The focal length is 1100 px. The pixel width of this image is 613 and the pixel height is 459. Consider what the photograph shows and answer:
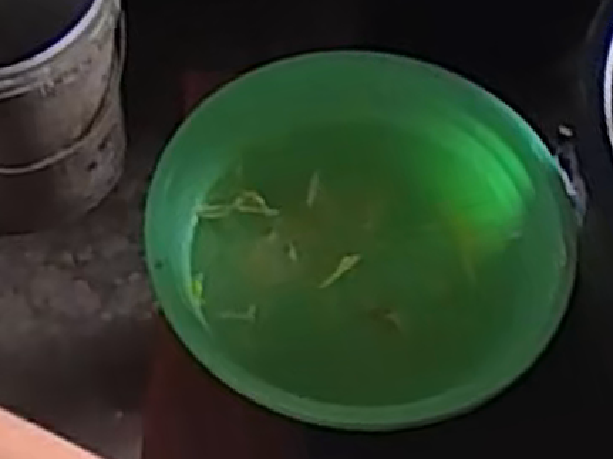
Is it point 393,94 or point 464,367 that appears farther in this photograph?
point 393,94

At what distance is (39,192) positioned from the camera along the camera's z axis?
1.39m

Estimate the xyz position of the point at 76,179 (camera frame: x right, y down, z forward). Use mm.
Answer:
(-296, -64, 1396)

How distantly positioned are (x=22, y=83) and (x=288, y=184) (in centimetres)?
57.2

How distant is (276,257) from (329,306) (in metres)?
0.04

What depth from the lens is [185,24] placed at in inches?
66.31

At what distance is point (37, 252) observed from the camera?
1.44 m

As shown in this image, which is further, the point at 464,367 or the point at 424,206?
the point at 424,206

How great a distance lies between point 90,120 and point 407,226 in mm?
730

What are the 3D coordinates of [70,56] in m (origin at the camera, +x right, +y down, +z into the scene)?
(-0.257, -0.190, 1.180)

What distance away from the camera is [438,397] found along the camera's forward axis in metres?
0.58

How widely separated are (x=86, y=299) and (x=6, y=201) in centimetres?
16.6

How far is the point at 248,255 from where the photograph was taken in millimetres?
672

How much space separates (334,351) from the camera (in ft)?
2.10

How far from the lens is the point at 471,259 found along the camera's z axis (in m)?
0.67

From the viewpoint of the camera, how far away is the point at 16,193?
1.39 m

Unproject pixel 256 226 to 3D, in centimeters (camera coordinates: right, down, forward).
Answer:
(-3.1, -0.2, 67.7)

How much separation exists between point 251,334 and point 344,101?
0.16m

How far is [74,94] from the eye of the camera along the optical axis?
1249mm

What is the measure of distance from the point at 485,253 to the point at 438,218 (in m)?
0.04
